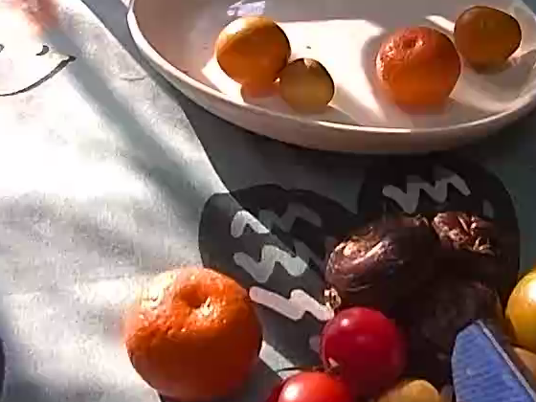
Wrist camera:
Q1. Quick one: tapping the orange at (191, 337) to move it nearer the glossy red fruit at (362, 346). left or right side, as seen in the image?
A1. left

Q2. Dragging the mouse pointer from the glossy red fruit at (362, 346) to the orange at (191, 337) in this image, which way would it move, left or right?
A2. left

